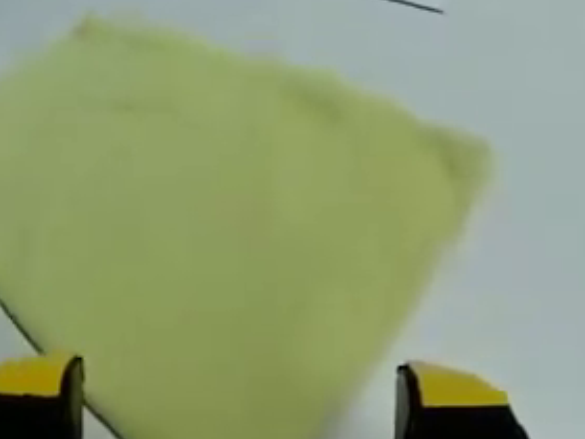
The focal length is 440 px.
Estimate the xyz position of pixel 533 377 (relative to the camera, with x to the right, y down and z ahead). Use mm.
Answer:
(100, 67, 154)

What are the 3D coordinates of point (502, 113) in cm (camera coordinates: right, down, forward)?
(13.4, -6.1, 25.0)

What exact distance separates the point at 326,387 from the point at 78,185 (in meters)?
0.170

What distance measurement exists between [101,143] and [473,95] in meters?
0.238

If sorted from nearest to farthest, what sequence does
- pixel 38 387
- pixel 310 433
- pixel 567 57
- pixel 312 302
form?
pixel 38 387, pixel 310 433, pixel 312 302, pixel 567 57

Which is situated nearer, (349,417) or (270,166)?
(349,417)

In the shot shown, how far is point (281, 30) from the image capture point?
326 millimetres

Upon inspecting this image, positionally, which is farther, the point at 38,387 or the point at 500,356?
the point at 500,356

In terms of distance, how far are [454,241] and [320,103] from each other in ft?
0.383

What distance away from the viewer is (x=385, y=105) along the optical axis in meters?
0.257

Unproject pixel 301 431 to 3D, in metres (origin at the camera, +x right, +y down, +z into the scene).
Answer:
(0.006, 0.078, 0.149)

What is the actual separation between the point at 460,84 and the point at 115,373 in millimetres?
260

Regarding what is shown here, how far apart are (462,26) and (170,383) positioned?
0.327 meters

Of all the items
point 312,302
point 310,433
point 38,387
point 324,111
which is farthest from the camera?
point 324,111

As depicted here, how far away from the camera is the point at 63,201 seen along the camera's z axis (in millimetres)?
220

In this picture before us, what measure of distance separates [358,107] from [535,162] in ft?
0.365

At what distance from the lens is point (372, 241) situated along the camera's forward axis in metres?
0.196

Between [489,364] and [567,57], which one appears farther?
[567,57]

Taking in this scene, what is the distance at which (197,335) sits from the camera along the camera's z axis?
0.569ft

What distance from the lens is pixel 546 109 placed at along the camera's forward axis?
0.250 m

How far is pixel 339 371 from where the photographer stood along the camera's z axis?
0.163 meters

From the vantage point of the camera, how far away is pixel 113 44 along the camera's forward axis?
329 millimetres

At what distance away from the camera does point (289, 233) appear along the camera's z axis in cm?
20.2
